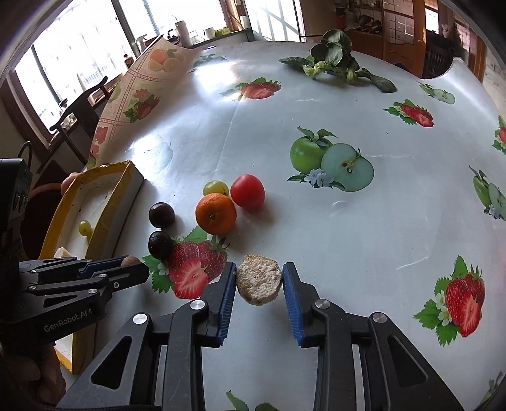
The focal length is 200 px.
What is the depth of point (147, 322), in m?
0.063
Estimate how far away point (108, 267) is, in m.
0.135
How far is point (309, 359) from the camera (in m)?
0.105
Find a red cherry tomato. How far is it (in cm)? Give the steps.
Location: (246, 190)
Endpoints: (235, 179), (261, 205)
Size in pixels = √((261 − 235)² + (205 − 179)²) = 37 px
Actual size ≈ 3.2 cm
Depth = focal length × actual size ÷ size in pixels = 200 × 3.2 ÷ 37 = 17.3 cm
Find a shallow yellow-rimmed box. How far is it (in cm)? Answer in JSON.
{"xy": [101, 196], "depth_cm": 25.8}
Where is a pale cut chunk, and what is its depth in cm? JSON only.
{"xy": [259, 276], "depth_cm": 11.8}
